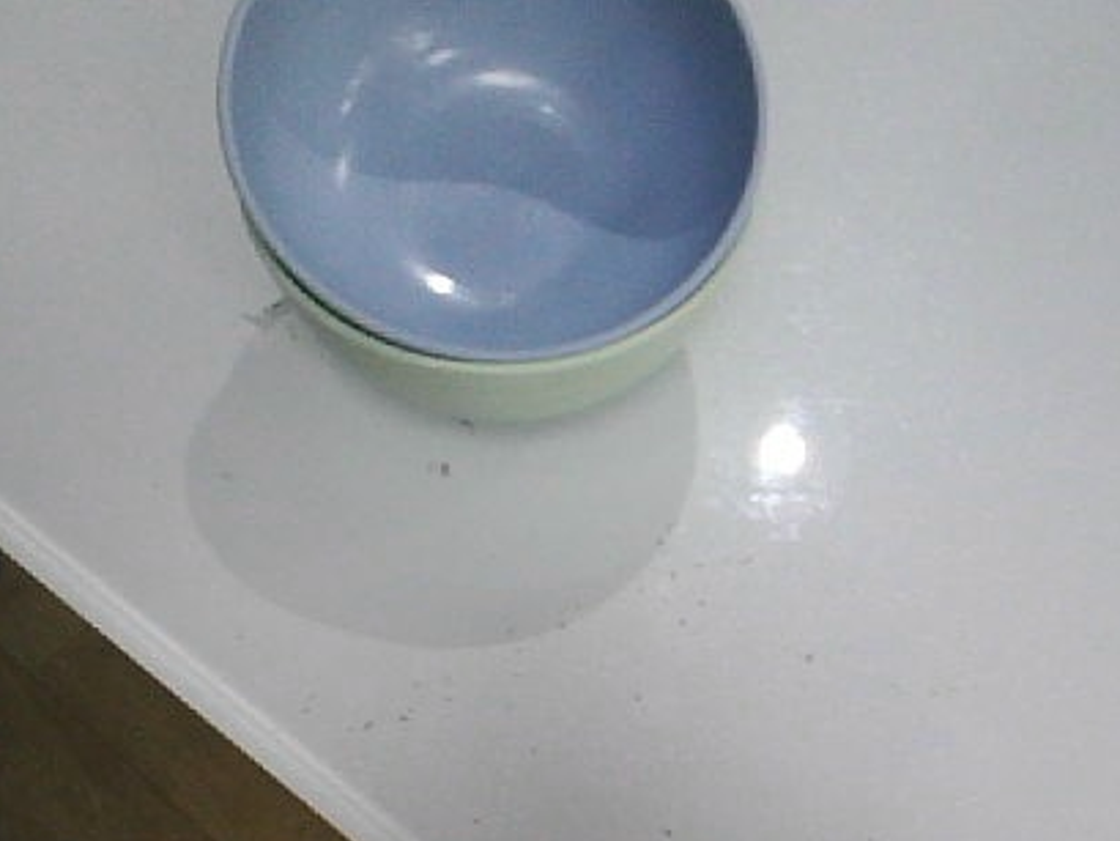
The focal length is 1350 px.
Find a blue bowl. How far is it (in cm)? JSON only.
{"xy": [491, 176], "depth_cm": 39.1}
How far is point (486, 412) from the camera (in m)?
0.349
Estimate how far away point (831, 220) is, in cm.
42.0
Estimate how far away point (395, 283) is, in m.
0.379
